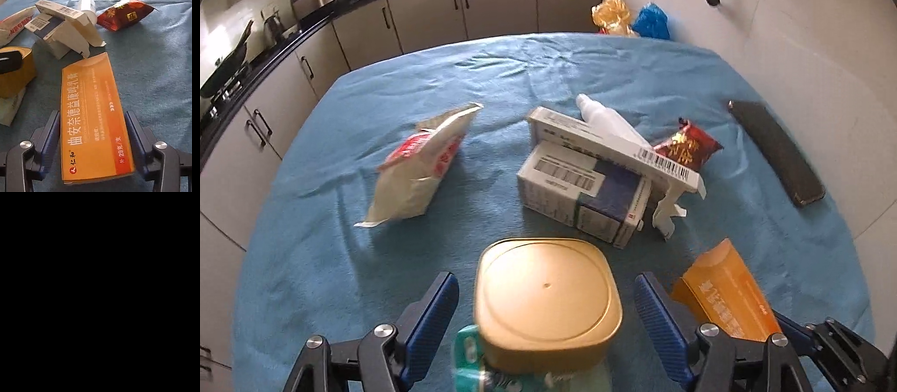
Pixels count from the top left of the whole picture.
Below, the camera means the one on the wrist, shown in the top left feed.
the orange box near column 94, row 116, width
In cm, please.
4.5 centimetres, roughly.

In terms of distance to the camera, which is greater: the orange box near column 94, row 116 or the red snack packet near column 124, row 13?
The red snack packet is further.

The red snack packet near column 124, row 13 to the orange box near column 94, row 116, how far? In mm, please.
Roughly 135 millimetres.

